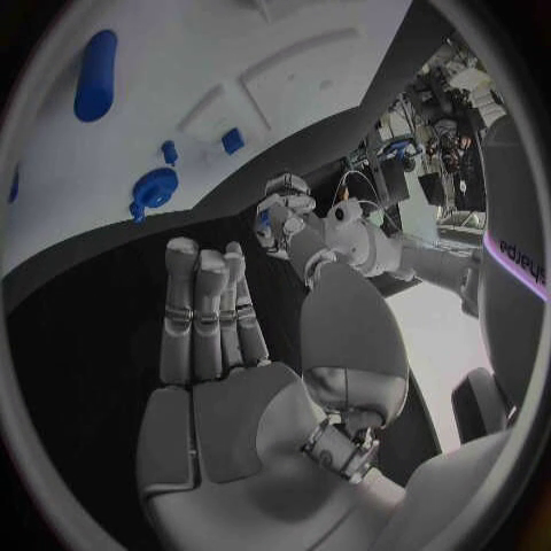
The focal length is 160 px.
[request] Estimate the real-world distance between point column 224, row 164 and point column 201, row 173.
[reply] 0.038 meters
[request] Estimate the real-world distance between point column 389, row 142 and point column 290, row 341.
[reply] 1.568 meters
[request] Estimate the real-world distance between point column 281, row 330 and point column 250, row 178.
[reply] 1.157 meters
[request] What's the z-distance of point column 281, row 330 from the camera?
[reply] 1.332 meters
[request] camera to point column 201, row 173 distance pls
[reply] 0.196 meters
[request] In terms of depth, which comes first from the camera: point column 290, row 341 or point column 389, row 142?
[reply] point column 389, row 142
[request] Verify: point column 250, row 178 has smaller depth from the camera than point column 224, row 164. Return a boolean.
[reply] false
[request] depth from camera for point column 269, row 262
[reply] 1.445 meters
